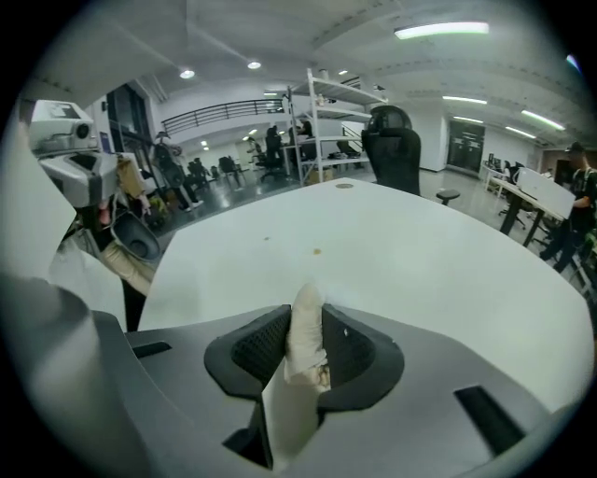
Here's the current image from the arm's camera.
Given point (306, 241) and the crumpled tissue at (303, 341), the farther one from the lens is point (306, 241).
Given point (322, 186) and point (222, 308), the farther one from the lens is point (322, 186).
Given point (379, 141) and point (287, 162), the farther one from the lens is point (287, 162).
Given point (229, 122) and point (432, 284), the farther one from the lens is point (229, 122).
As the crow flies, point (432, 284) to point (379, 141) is 87.7 cm.
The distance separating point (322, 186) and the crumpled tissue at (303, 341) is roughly 42.5 cm.
